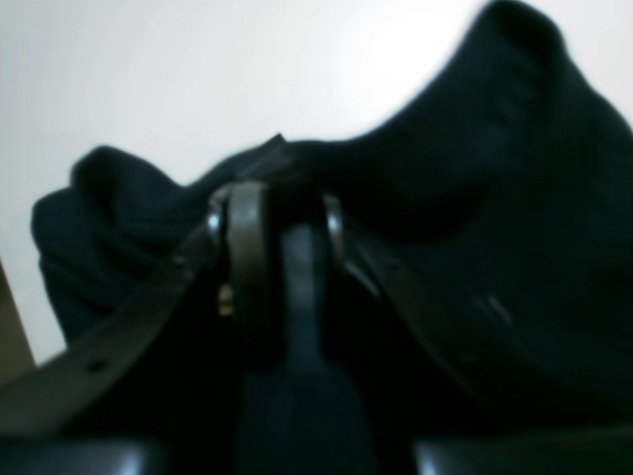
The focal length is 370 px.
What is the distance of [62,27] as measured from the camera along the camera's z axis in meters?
0.217

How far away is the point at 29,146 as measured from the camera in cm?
20.6

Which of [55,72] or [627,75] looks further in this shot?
[55,72]

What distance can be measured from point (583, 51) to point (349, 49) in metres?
0.082

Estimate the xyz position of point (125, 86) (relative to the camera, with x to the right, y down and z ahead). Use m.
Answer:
(-0.104, -0.082, 0.191)

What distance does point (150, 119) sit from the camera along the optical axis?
0.182 meters

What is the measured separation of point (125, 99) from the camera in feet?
0.622

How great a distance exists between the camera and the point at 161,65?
187 mm

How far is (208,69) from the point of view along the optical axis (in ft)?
0.581

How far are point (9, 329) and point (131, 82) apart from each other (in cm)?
140.5

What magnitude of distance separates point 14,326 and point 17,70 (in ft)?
4.304

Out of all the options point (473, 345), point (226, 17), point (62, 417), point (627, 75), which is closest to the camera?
point (62, 417)

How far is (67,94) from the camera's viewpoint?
0.204 m

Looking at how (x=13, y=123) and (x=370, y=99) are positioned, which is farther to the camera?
(x=13, y=123)

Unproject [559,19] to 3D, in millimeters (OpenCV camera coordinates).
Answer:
(86, -77, 136)

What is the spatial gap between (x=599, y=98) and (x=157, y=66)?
191 millimetres

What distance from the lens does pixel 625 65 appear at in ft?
0.420
